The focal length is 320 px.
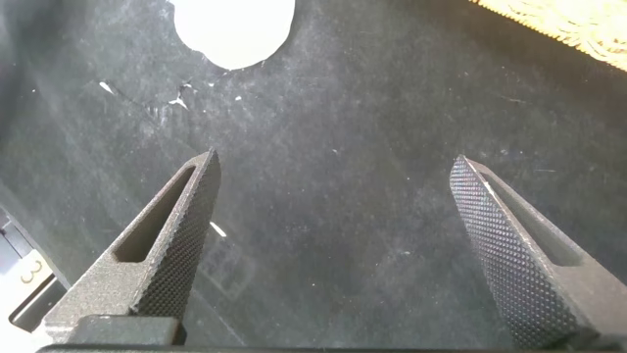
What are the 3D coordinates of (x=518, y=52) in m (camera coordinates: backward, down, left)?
(-0.211, -0.085, -0.139)

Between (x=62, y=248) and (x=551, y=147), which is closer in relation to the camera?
(x=551, y=147)

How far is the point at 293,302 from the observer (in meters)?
0.272

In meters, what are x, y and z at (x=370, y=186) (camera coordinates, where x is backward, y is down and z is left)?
(-0.248, 0.006, -0.046)

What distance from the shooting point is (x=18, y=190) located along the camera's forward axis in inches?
16.12

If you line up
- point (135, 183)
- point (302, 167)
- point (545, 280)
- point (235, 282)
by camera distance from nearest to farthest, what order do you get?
point (545, 280)
point (302, 167)
point (235, 282)
point (135, 183)

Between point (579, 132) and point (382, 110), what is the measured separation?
0.126m

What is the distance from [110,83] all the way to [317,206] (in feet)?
0.914

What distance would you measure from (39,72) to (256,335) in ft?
1.363

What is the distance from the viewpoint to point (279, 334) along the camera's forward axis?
0.908ft

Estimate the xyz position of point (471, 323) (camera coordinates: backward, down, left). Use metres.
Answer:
(-0.222, 0.101, -0.113)

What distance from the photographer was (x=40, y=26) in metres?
0.395

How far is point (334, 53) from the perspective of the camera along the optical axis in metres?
0.259

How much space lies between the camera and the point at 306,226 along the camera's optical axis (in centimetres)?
26.8

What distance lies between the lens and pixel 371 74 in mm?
248

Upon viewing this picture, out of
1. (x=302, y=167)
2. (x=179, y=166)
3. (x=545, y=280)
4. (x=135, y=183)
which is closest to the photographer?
(x=545, y=280)

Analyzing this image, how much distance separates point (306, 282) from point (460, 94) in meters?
0.189

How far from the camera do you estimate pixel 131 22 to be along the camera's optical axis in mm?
342

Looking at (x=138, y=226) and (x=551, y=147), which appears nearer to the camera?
(x=138, y=226)

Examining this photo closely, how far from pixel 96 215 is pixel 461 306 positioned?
38.1 centimetres

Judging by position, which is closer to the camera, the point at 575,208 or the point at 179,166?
the point at 575,208

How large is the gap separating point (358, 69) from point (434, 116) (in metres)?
0.070

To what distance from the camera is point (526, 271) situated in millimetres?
78
